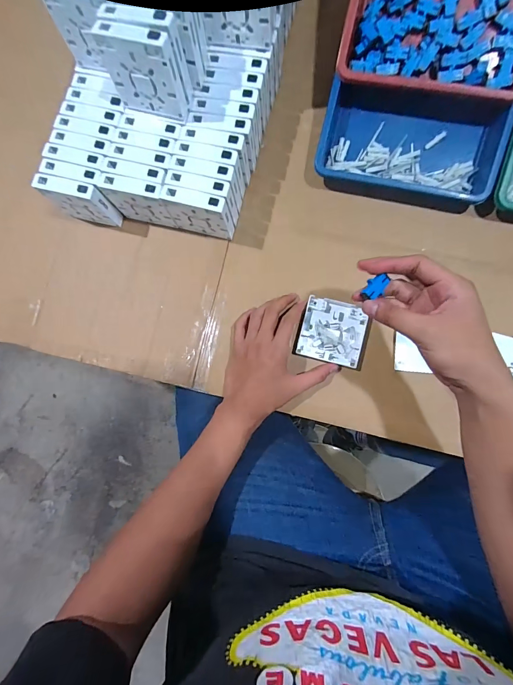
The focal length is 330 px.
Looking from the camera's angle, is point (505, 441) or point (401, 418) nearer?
point (505, 441)

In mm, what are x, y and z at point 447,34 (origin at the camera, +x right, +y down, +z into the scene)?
(241, -388, 411)

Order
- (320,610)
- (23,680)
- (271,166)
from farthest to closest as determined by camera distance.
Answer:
(271,166)
(320,610)
(23,680)

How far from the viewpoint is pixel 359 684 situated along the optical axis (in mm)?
240

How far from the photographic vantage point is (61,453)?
1.234m

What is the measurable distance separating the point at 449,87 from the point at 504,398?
403 millimetres

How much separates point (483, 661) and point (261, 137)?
64.7cm

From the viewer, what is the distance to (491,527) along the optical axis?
1.045 feet

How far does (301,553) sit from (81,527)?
1189mm

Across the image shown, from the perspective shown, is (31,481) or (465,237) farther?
(31,481)

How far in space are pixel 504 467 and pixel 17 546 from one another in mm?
1586

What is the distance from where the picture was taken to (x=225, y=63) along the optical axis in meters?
0.429

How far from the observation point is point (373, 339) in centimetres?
45.7

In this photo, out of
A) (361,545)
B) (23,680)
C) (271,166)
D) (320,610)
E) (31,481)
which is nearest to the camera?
(23,680)

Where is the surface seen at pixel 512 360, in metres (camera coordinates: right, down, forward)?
(0.334, 0.024, 0.424)

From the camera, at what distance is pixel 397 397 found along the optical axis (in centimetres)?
44.6

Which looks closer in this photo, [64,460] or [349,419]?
[349,419]

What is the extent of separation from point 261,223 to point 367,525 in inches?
17.19

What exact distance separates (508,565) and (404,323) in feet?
0.817

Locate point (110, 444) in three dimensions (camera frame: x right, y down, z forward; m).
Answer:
(-0.553, 0.385, 1.230)

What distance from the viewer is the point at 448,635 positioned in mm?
290

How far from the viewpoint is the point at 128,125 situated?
43.4 centimetres

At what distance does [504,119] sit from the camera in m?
0.419
